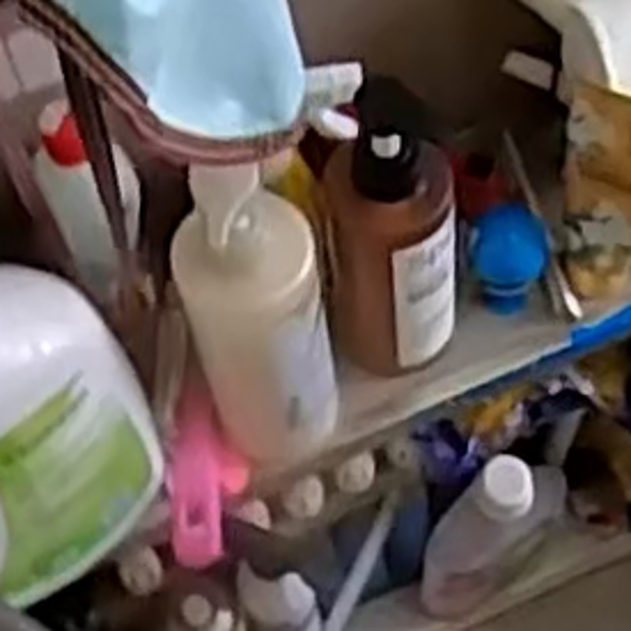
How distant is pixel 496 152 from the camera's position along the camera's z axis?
3.098 ft

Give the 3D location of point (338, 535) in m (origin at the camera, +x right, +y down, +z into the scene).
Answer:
(0.020, 0.182, 1.290)

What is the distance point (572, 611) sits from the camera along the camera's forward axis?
157.9 cm

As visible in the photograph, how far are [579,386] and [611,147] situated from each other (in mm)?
402

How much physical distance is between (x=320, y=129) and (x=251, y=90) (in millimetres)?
361

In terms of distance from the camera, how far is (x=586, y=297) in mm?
907

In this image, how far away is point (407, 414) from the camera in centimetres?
91.1

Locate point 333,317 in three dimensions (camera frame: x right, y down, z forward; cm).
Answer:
(1.1, 0.1, 86.6)

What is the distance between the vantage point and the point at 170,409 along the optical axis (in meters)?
0.88

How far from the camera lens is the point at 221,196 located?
0.69 metres

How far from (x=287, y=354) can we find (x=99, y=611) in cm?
46.7

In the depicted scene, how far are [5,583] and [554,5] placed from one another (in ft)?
1.36

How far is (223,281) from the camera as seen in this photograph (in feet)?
2.39

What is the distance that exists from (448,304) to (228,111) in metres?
0.46

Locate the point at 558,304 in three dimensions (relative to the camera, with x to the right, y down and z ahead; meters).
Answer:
(0.144, -0.007, 0.905)

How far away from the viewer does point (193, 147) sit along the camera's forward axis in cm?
41.5

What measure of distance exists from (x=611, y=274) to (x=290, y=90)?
1.597 feet

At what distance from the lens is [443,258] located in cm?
81.8
